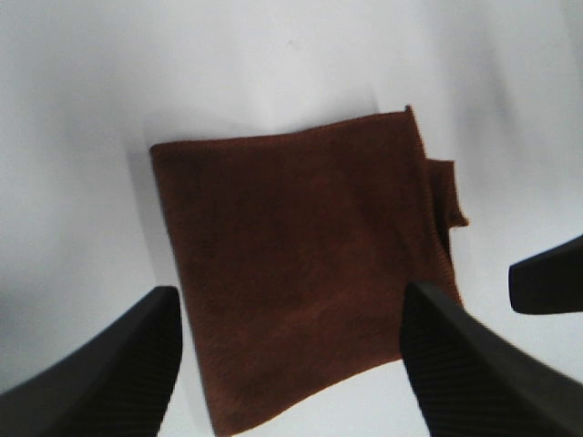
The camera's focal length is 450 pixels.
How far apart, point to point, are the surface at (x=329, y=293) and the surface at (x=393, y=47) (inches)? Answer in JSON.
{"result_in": 6}
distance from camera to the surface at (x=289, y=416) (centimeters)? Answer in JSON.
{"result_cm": 25}
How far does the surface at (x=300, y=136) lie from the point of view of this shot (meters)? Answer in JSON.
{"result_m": 0.25}
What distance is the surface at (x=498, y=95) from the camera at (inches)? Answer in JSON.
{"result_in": 13}
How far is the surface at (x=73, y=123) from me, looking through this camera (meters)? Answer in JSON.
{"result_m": 0.21}
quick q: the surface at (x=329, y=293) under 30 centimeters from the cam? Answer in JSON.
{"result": true}
